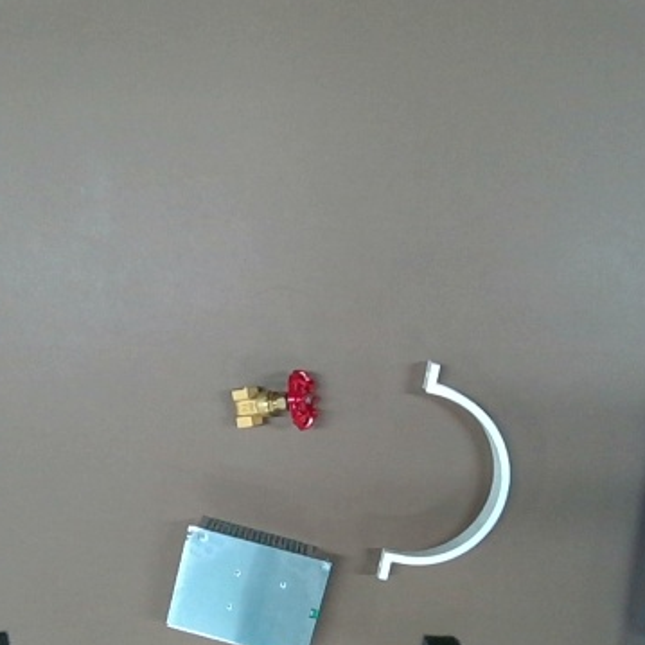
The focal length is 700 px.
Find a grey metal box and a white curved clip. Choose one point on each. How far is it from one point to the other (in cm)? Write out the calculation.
Grey metal box: pixel (250, 586), depth ≈ 61.8 cm
White curved clip: pixel (478, 529), depth ≈ 61.0 cm
Offset across the image ≈ 20.7 cm
Depth offset = 61.8 - 61.0 = 0.8 cm
Straight-line distance = √(offset across the image² + depth offset²) = √(20.7² + 0.8²) = 20.7 cm
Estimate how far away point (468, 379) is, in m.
0.615
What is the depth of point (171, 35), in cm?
59.9
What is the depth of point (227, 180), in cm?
61.1
